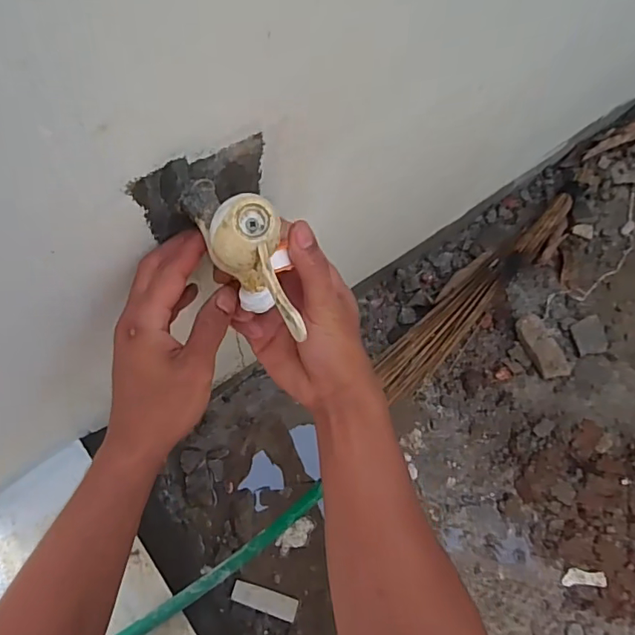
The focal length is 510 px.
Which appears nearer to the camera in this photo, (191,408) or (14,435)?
(191,408)

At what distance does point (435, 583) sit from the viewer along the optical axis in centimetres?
35.6

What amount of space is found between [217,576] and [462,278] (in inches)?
23.58

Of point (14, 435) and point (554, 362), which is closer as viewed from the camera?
point (14, 435)

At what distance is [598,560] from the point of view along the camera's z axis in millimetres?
796

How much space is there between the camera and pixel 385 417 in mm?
392

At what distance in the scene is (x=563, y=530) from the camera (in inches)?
31.77

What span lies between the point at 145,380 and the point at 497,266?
0.693m

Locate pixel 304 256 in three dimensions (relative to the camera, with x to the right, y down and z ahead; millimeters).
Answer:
(-11, -40, 364)

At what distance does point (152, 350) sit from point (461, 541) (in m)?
0.661

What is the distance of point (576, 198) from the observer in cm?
98.5

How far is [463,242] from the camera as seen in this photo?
3.105 ft

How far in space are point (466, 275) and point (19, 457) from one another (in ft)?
2.336

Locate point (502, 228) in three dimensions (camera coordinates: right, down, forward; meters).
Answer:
(0.300, -0.141, 0.953)

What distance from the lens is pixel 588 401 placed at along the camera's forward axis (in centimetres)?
87.5

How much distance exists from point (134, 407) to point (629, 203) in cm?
94.8

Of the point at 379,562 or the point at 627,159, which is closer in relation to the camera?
the point at 379,562

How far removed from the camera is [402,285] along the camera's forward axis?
92.6 cm

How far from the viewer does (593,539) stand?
80.4cm

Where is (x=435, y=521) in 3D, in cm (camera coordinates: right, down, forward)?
(18.1, 32.3, 80.9)

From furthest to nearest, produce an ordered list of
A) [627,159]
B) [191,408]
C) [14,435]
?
[627,159] > [14,435] > [191,408]

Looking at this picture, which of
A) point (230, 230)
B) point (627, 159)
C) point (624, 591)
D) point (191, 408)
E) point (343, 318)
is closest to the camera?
point (230, 230)

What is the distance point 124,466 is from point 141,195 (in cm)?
17.4
